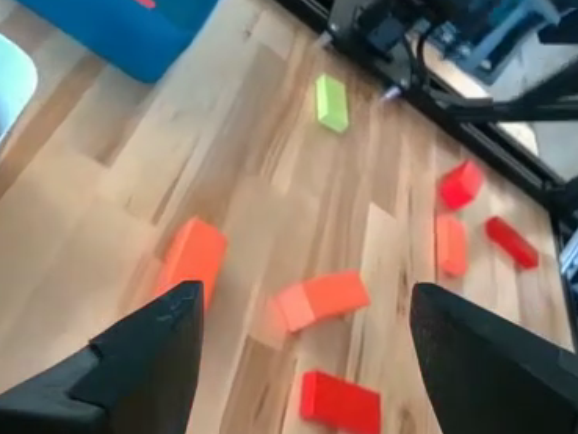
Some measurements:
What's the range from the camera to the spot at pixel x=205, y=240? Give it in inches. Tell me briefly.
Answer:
Somewhere near 13.0 inches.
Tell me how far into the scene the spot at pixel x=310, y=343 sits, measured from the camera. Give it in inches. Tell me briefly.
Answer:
About 14.9 inches.
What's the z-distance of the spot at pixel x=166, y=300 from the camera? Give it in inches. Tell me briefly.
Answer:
Maybe 3.7 inches.
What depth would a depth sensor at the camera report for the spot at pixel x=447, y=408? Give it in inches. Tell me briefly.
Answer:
3.6 inches, roughly.
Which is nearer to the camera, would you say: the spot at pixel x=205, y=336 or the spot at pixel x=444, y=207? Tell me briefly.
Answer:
The spot at pixel x=205, y=336 sits closer.
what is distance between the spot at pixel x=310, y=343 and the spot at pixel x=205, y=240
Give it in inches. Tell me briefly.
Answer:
They're about 4.6 inches apart.
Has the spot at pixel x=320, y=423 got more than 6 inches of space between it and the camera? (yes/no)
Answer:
yes
